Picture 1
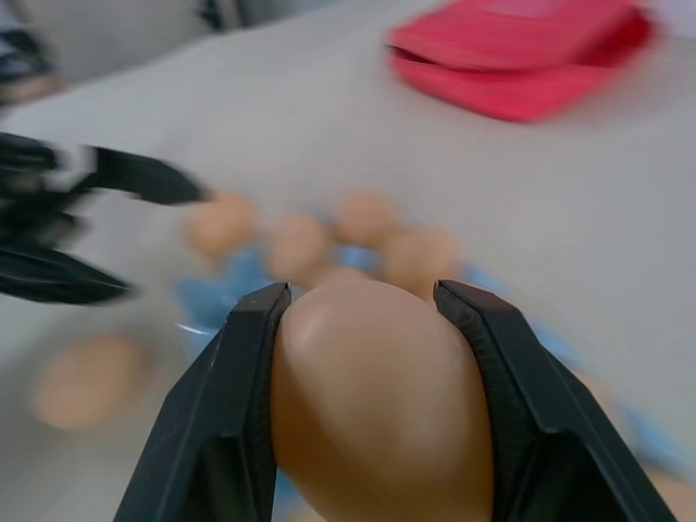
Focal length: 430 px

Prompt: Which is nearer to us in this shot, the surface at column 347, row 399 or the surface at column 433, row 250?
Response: The surface at column 347, row 399 is closest.

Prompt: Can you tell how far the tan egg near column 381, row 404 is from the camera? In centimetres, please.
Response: Roughly 6.6 cm from the viewpoint.

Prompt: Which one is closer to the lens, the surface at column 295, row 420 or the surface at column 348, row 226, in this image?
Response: The surface at column 295, row 420 is in front.

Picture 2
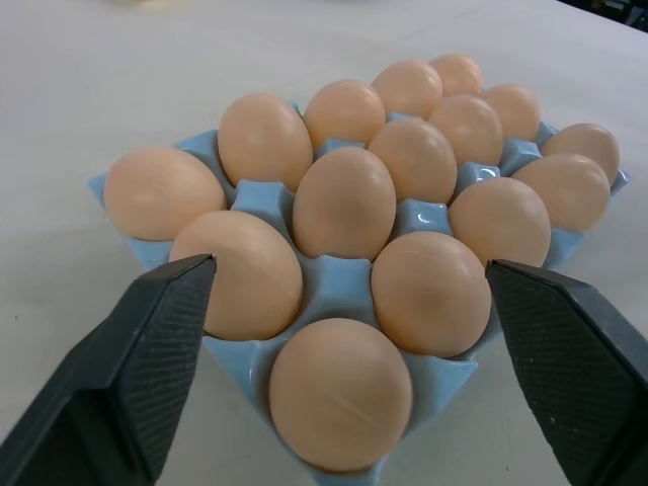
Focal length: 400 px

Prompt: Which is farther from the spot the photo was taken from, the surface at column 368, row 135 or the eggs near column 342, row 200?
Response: Probably the surface at column 368, row 135.

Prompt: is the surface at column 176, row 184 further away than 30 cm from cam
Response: no

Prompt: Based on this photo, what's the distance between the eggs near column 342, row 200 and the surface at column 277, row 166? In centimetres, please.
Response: About 3.5 cm, straight-line.

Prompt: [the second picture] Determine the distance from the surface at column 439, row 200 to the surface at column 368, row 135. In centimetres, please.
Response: It's about 4.2 cm.

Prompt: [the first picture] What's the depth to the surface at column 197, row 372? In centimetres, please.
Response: Somewhere near 6.4 cm.

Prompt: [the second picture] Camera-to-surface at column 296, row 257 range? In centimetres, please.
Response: I'd estimate 13.1 cm.

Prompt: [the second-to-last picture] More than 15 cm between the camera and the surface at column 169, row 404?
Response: no

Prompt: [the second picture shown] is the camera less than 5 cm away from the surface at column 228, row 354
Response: no

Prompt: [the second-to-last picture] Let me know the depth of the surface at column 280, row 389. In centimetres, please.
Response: The surface at column 280, row 389 sits about 7.0 cm away.

